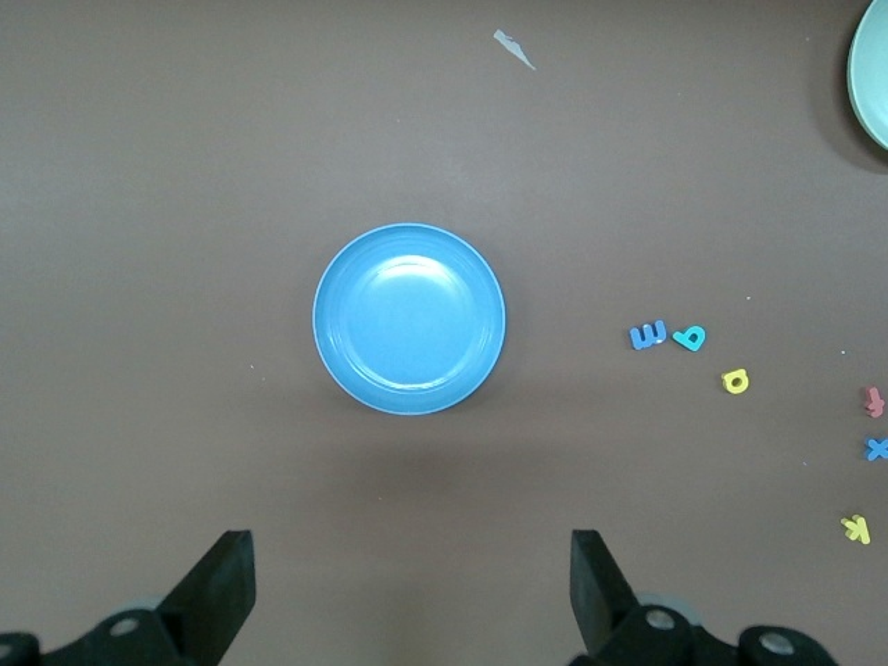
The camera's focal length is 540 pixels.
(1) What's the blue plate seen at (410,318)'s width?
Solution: Probably around 19.8cm.
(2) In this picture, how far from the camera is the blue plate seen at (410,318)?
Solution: The camera is 56.6cm from the blue plate seen at (410,318).
